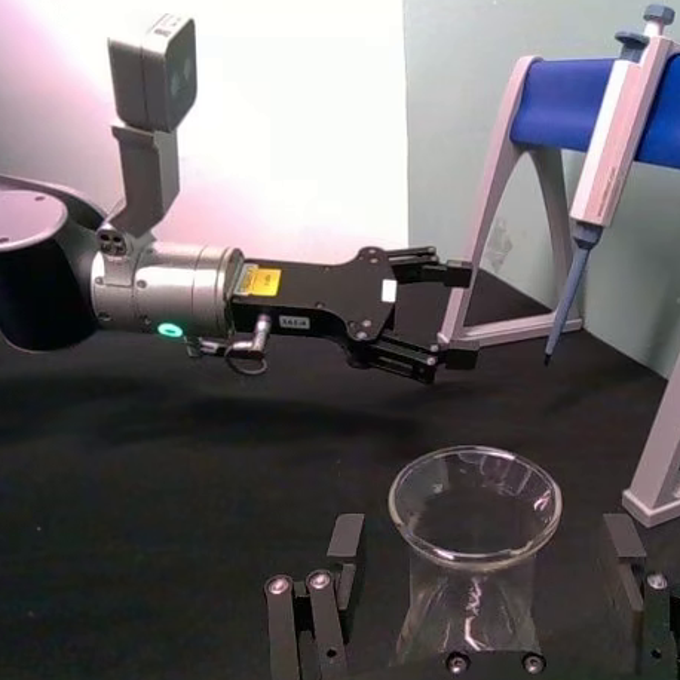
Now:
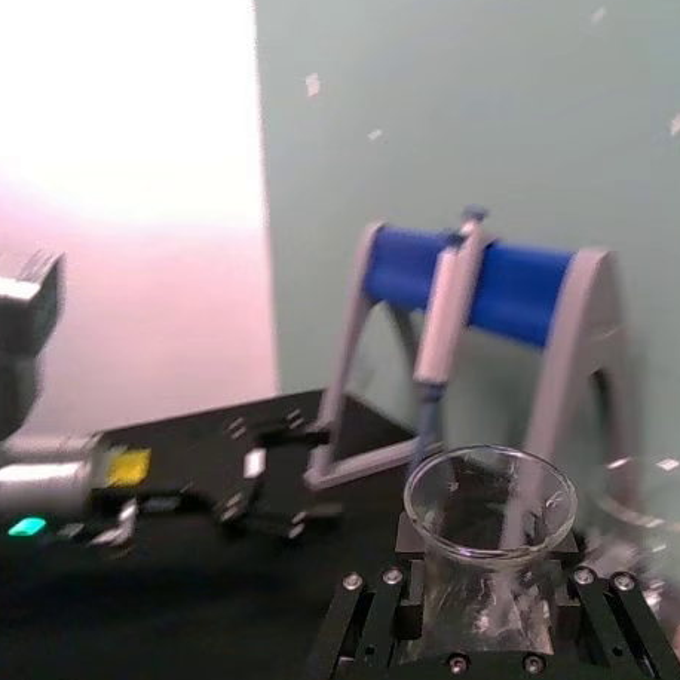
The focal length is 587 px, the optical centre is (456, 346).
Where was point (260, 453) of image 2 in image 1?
[393, 284]
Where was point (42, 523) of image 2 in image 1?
[180, 332]
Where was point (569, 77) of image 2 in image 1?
out of view
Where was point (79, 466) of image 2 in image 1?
[214, 274]
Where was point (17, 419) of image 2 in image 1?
[156, 210]
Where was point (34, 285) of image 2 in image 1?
[166, 39]
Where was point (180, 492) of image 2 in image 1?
[313, 309]
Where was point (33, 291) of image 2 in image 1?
[165, 45]
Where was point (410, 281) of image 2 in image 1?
[567, 118]
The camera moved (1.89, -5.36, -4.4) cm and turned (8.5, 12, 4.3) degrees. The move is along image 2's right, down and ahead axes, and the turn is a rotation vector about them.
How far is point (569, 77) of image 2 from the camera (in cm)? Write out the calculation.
Same point in image 1: out of view, so can't triangulate
Depth ≈ 48.0 cm
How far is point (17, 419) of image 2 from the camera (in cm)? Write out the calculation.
Same point in image 1: (156, 210)
Lens distortion: small
Without the rotation = (156, 210) rotated by (-8.5, -12, -4.3) degrees = (-19, 317)
Disparity in y = 317 − 419 = -102 px
Pixels from centre = 317 − 346 = -29 px
Depth = (focal length × move down − pixels from centre × move ahead) ÷ disparity = (587 × (-5.36) − (-29) × (-4.4)) ÷ (-102) = (-3146.32 − 127.6) ÷ (-102) = -3273.92 ÷ (-102) = 32.1 cm
